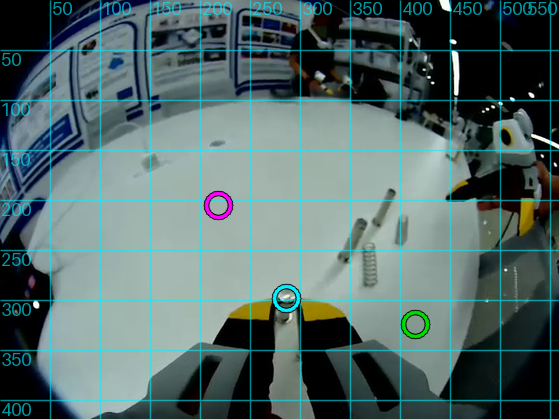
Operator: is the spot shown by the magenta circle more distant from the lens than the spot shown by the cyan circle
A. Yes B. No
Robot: A.
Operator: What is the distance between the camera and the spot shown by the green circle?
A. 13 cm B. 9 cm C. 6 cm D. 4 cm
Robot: A.
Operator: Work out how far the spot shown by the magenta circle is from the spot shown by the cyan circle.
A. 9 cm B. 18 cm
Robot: B.
